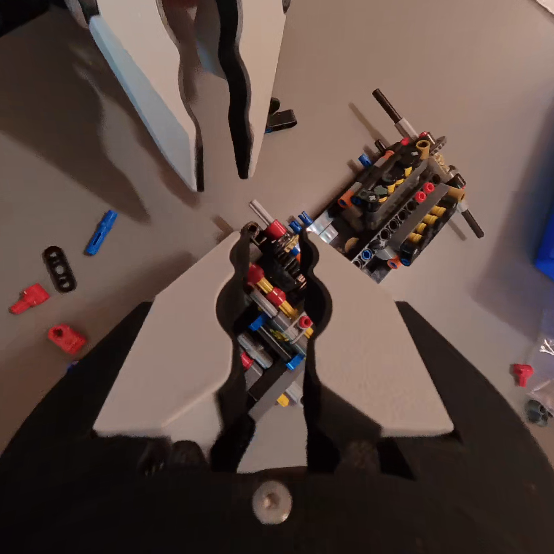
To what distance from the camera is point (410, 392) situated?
0.232 ft

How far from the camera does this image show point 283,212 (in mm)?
201

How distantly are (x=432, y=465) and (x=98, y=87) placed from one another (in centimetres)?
21.4

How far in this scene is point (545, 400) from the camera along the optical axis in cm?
23.7

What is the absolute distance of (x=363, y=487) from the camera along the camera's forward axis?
52 millimetres

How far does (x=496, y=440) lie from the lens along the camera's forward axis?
2.45 inches

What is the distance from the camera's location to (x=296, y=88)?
20.8 centimetres

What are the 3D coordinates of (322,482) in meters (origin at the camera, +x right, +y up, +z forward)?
(0.007, -0.031, 0.053)

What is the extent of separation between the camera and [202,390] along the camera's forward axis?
0.070 meters

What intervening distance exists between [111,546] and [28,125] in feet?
0.631

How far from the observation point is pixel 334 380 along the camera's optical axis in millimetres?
73

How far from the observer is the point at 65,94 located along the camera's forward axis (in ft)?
0.563

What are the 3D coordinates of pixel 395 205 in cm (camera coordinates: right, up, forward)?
(6.7, 4.1, 19.3)

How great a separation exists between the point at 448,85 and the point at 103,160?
23.7 cm

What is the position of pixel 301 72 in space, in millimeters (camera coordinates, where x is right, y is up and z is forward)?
(15, 129, 210)
